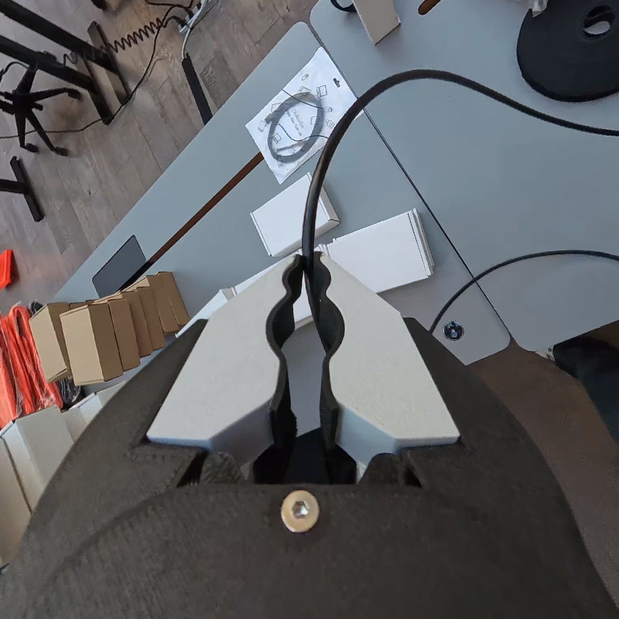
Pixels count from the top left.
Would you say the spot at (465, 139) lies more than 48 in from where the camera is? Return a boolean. false
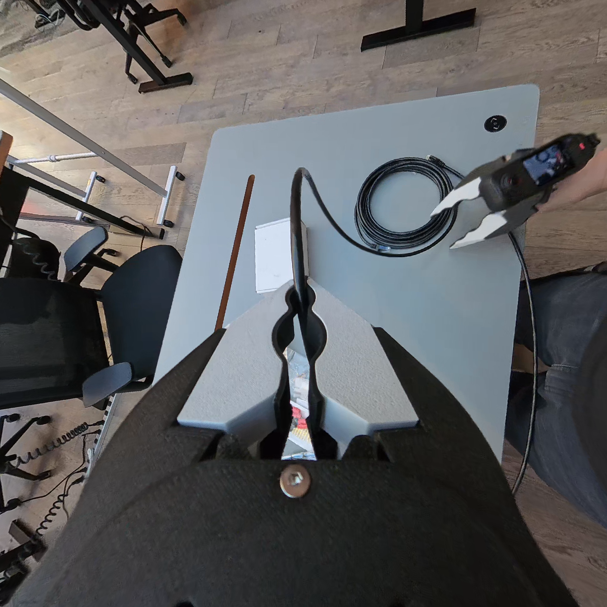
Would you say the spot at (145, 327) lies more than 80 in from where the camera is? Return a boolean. false
